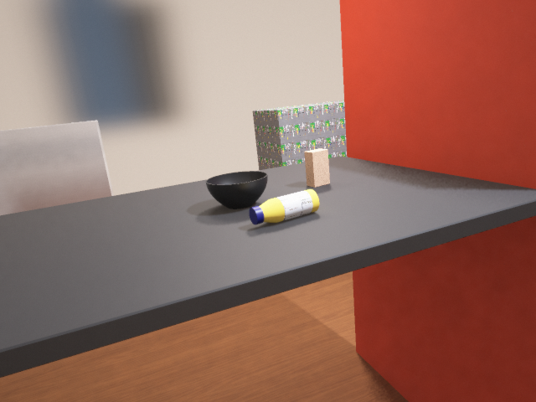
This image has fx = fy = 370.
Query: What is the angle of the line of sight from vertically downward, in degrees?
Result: 75 deg
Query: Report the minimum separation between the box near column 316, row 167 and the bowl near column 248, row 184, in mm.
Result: 128 millimetres
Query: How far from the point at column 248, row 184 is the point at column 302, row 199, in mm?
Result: 120 millimetres
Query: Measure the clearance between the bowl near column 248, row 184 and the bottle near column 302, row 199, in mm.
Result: 73 millimetres
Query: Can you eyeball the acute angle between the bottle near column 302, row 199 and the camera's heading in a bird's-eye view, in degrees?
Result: 61 deg
